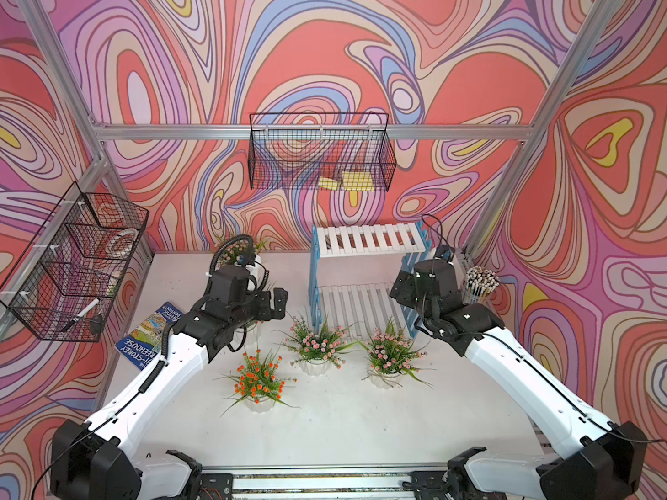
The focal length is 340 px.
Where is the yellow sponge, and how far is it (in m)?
(350, 183), 0.850 m
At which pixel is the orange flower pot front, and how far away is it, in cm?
(255, 385), 74.9 cm
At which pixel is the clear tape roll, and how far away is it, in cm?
(121, 241), 89.1 cm
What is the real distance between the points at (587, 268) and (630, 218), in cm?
13.5
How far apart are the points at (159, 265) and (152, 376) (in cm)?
85.4
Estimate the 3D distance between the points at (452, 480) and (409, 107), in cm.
90.0
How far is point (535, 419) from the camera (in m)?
0.462
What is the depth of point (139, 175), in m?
1.022
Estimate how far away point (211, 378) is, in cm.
76.6
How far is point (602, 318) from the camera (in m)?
0.726
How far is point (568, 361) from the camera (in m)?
0.823
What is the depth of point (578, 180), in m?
0.789
